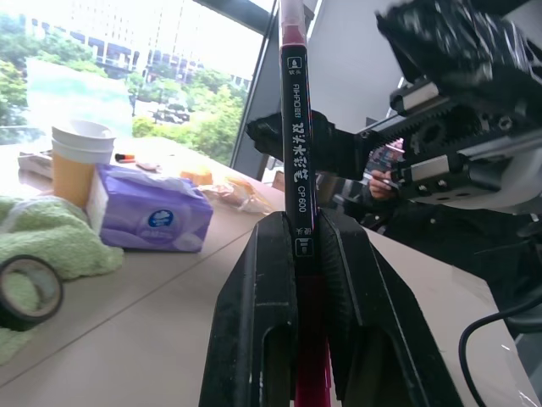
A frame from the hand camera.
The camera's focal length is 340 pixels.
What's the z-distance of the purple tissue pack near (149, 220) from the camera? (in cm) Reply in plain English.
Depth: 34cm.
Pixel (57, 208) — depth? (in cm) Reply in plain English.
Maybe 30cm.
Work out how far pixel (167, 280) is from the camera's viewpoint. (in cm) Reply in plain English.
It's roughly 34cm from the lens.
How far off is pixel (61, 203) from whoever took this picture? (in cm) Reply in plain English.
That's 32cm.
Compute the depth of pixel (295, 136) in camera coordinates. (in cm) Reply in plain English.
Pixel (295, 136) sits about 10cm away.
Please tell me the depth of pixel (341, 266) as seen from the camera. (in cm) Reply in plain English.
Roughly 7cm.
